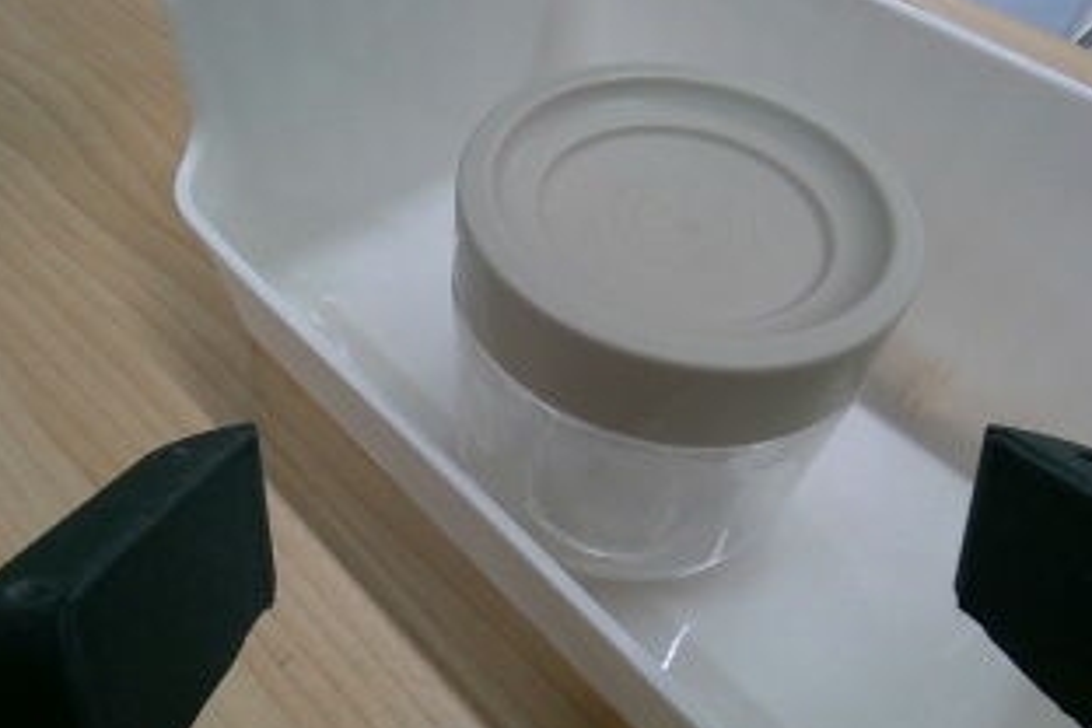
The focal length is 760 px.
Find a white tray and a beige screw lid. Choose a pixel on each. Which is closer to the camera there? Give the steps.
White tray: pixel (831, 701), depth ≈ 16.8 cm
Beige screw lid: pixel (687, 267), depth ≈ 12.6 cm
Comparison: 12.6 < 16.8
Answer: beige screw lid
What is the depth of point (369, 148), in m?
0.225
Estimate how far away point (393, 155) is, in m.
0.233
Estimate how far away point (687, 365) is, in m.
0.106
